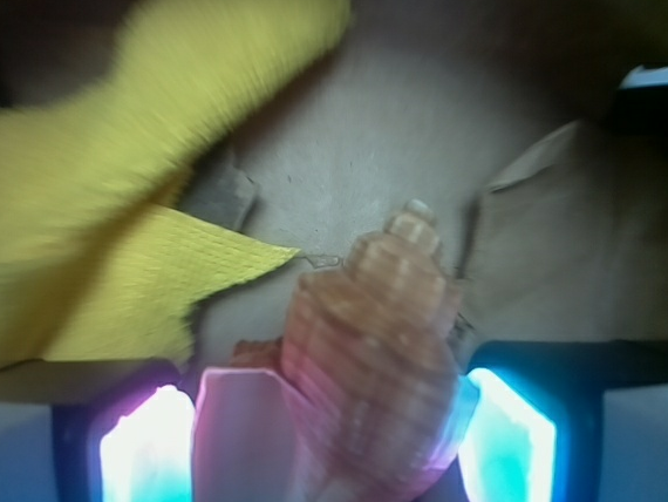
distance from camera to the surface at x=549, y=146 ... 4.6 inches
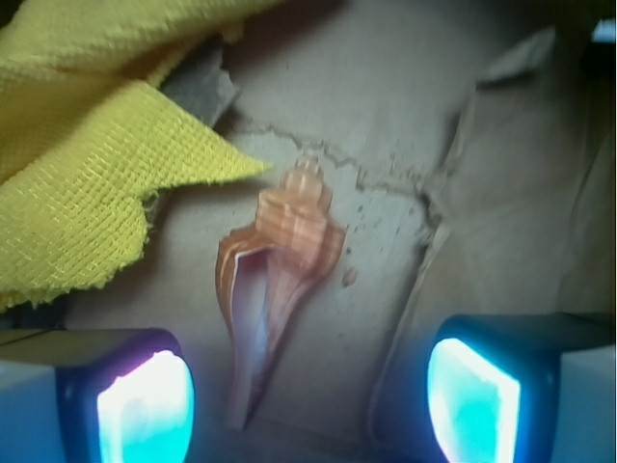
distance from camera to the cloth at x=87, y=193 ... 3.1 inches
